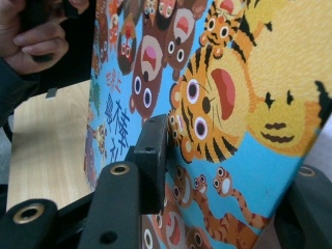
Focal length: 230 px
Operator: Find the depth of the surface at 79,121. In inches, please. No need to be exact. Answer in JSON.
Robot: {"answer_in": 18}
Operator: How far does the surface at 128,70 lie from the point of view of this shot? In inches, please. No need to be exact. Answer in JSON.
Robot: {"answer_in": 7}
Operator: From the camera, how far is the surface at 30,110? In inches, please. No need to be exact. Answer in JSON.
Robot: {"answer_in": 20}
Operator: what is distance of the surface at 136,108 to the camera
In inches, please. No need to be exact. Answer in JSON.
Robot: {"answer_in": 6}
Operator: Which would the camera see as farther away: the book located at 247,93 or the surface at 75,113? Answer in JSON.
Robot: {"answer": "surface at 75,113"}
